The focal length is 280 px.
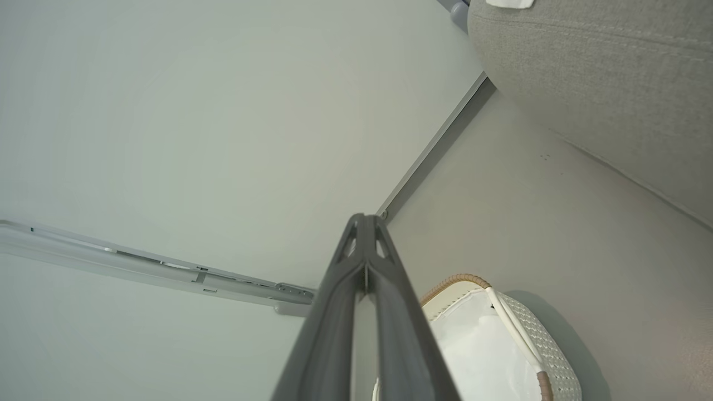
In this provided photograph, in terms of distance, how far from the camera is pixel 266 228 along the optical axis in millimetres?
849

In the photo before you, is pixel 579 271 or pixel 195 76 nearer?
pixel 579 271

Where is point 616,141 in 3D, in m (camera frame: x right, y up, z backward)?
(0.237, 0.052, -0.240)

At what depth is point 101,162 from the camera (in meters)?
0.642

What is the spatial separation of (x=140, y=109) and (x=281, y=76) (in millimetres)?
324

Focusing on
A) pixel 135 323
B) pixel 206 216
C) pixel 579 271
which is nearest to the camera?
pixel 579 271

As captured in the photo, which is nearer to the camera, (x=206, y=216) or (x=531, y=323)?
(x=531, y=323)

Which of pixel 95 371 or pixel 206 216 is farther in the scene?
pixel 206 216

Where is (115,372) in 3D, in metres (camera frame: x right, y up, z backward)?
(-0.512, -0.369, -0.554)

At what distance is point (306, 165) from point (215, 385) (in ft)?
1.910

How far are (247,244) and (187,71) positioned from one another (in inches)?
20.33

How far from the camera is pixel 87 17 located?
484 mm

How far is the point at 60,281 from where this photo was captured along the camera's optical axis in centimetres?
61.9

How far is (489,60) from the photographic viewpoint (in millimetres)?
360

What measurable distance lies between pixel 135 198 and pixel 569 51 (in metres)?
0.918

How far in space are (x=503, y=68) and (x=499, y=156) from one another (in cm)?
34.2

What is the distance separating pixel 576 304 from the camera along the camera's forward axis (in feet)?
1.348

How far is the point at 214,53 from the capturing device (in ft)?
1.855

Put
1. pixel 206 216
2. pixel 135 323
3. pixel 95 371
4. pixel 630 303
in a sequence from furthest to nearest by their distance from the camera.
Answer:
pixel 206 216 > pixel 135 323 > pixel 95 371 > pixel 630 303

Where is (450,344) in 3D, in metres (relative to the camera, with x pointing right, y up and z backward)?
(0.177, -0.272, -0.508)

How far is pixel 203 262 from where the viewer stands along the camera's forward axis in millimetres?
887

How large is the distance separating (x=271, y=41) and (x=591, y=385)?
804 millimetres

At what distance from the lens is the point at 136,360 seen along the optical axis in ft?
1.940
